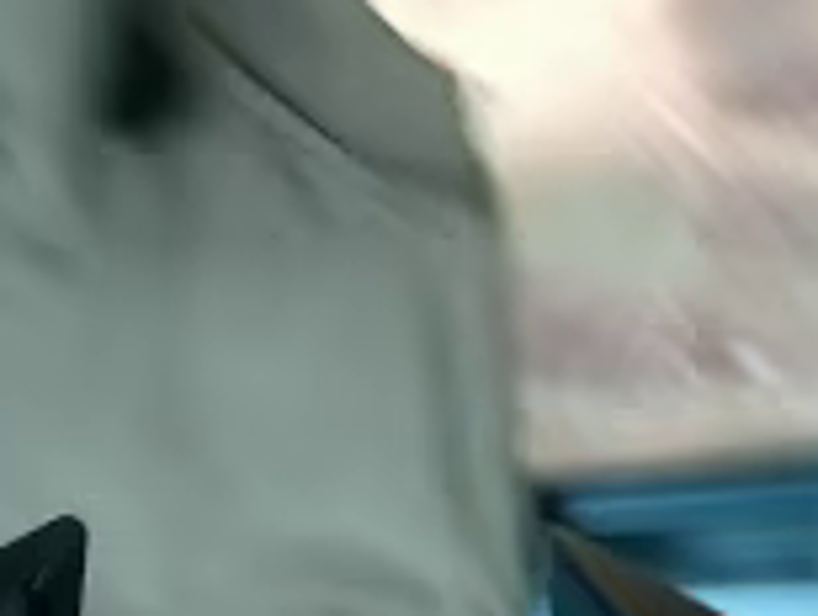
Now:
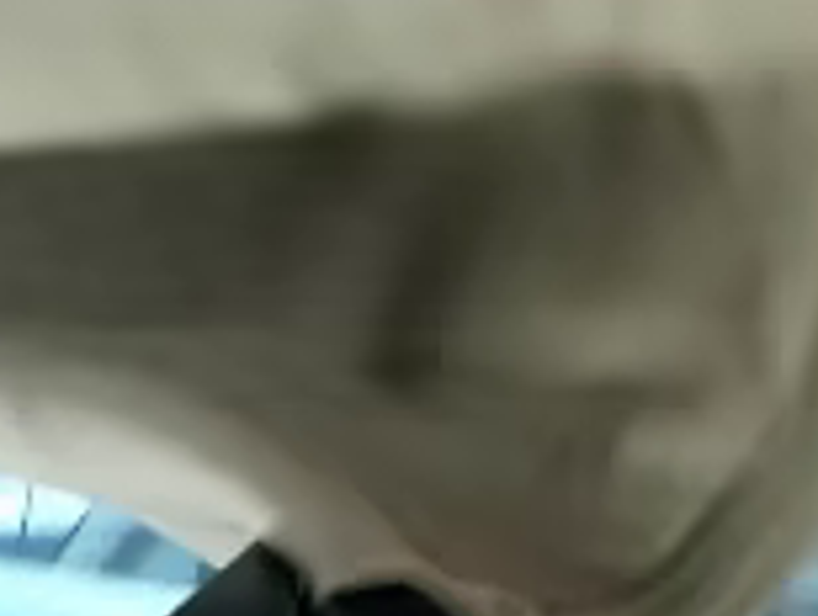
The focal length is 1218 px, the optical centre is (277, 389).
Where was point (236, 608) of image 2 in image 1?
on the gripper
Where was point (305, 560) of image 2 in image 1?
on the gripper
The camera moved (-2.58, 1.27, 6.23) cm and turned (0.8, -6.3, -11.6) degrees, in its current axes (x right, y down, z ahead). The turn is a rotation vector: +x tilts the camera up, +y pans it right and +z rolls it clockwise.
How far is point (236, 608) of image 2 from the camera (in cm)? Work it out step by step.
Same point in image 1: it moves with the camera, so can't triangulate
Estimated depth ≈ 13.3 cm
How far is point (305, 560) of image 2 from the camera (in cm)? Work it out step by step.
Same point in image 1: it moves with the camera, so can't triangulate
Estimated depth ≈ 15.1 cm
